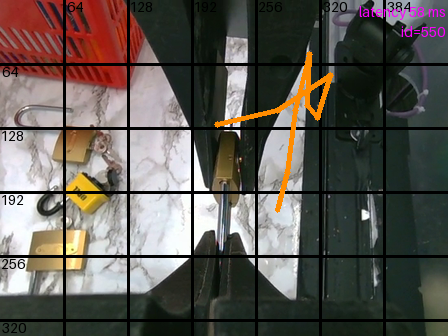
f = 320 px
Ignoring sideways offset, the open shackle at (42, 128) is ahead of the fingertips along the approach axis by 11.7 inches.
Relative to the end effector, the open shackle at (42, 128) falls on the left.
